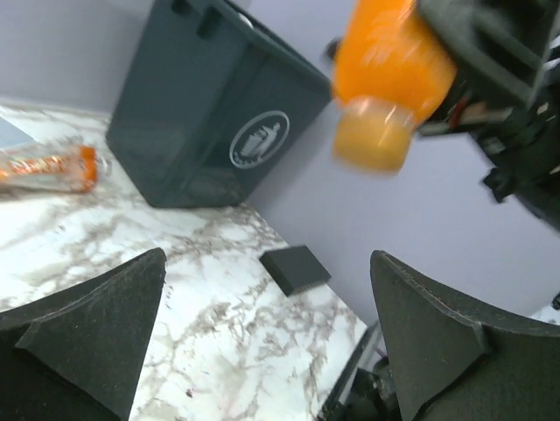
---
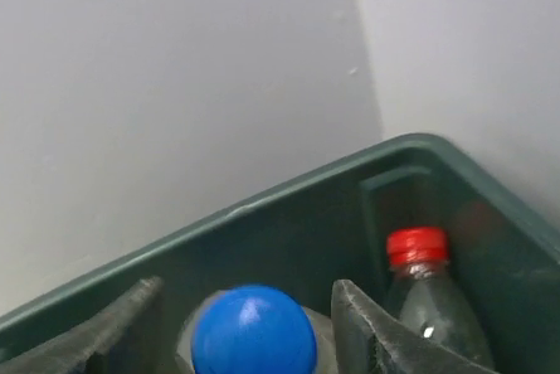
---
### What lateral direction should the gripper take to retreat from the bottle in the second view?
Left

